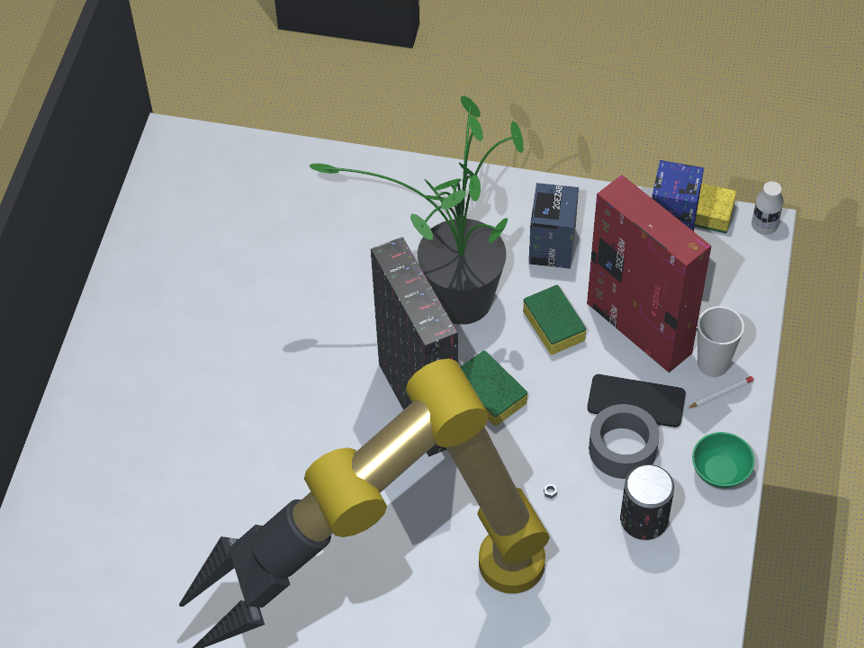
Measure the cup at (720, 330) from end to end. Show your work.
Actual size ~ 11.6 cm
Endpoints: (720, 306), (720, 375)
Apparent size = 375 - 306 = 69 px
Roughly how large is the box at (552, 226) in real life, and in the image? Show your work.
Actual size ~ 13.9 cm
Endpoints: (548, 266), (557, 185)
Apparent size = sqrt((557 - 548)**2 + (266 - 185)**2) = 81 px
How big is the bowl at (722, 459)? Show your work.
Actual size ~ 9.1 cm
Endpoints: (701, 438), (743, 480)
Apparent size = sqrt((743 - 701)**2 + (480 - 438)**2) = 59 px
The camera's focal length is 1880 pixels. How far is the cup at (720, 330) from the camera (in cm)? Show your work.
Distance = focal length * actual size / apparent size = 1880 * 11.6 / 69 = 316.1 cm
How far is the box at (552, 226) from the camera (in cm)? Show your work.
Distance = focal length * actual size / apparent size = 1880 * 13.9 / 81 = 322.6 cm
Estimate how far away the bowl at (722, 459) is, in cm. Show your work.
Distance = focal length * actual size / apparent size = 1880 * 9.1 / 59 = 290.0 cm
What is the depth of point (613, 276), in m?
2.991
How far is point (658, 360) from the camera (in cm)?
304.1
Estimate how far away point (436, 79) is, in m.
4.461
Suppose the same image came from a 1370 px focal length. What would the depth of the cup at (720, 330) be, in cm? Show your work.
Distance = focal length * actual size / apparent size = 1370 * 11.6 / 69 = 230.3 cm
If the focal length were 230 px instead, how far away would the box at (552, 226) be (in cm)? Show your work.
Distance = focal length * actual size / apparent size = 230 * 13.9 / 81 = 39.5 cm
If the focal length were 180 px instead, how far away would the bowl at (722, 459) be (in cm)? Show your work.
Distance = focal length * actual size / apparent size = 180 * 9.1 / 59 = 27.8 cm
